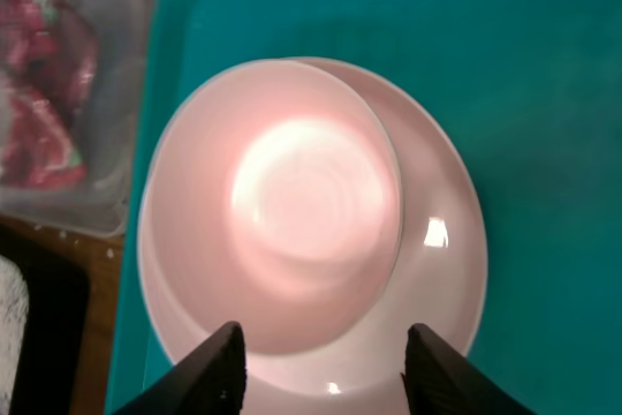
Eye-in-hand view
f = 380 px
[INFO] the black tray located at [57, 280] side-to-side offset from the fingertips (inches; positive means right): -7.3
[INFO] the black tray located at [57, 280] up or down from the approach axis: down
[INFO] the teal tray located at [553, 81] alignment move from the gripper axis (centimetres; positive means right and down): [9.9, -5.4]
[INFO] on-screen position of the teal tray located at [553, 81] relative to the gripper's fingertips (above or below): above
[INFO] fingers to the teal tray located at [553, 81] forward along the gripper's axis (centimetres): 9.8
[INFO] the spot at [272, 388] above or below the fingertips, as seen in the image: below
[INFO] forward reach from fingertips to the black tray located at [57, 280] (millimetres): 138
